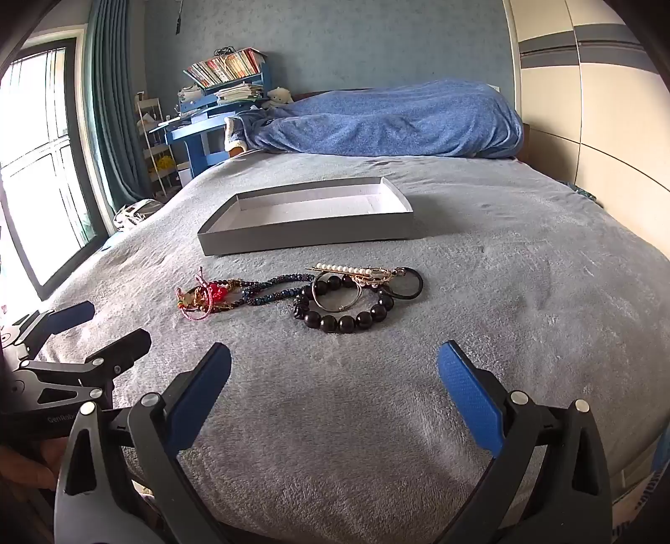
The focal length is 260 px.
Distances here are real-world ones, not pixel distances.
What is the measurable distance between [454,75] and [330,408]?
6.952 feet

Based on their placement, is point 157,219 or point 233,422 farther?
point 157,219

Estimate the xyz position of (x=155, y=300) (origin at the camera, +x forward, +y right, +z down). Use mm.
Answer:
(262, -216, 31)

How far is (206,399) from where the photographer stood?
82 millimetres

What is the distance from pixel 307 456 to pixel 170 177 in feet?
8.11

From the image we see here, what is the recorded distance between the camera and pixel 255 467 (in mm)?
115

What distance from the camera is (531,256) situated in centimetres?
26.7

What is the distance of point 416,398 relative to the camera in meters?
0.15

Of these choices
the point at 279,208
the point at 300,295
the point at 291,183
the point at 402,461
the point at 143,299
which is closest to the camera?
the point at 402,461

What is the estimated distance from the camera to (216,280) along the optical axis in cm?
28.7

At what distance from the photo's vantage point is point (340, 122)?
3.327 ft

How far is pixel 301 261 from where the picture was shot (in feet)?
0.99

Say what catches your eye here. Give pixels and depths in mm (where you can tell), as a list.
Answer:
- black bead bracelet (348,320)
- crumpled blue duvet (390,119): 957 mm
- metal ring (339,299)
- shallow grey cardboard tray (310,241): 326 mm
- pearl hair clip (348,270): 245 mm
- black hair tie (406,285)

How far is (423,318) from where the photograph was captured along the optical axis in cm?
20.5

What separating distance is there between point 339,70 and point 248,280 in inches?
73.35

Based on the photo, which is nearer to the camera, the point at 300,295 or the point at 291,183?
the point at 300,295

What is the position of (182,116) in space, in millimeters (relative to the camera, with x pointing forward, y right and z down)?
(1263, -993, -1057)

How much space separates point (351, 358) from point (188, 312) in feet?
0.59
